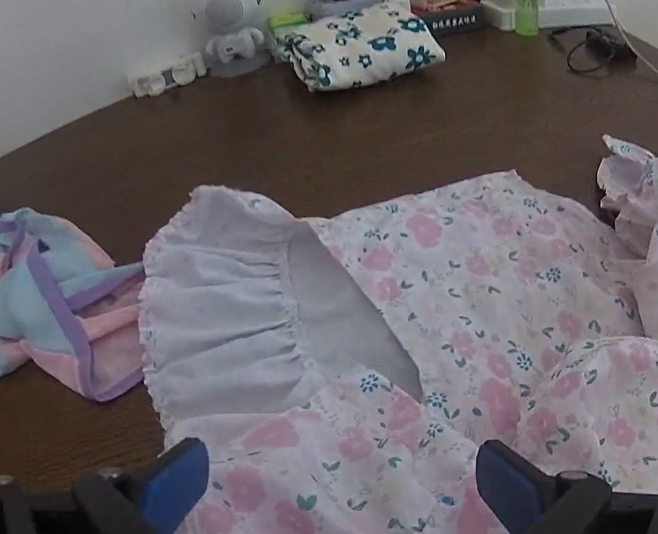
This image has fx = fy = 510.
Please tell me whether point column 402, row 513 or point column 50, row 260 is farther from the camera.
Point column 50, row 260
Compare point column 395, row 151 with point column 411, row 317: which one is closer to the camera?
Point column 411, row 317
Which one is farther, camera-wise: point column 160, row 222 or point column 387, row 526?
Point column 160, row 222
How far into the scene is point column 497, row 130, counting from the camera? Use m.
0.430 m
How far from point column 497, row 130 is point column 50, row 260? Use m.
0.386 m
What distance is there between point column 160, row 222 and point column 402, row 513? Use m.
0.302 m
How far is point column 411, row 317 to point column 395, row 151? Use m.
0.192 m
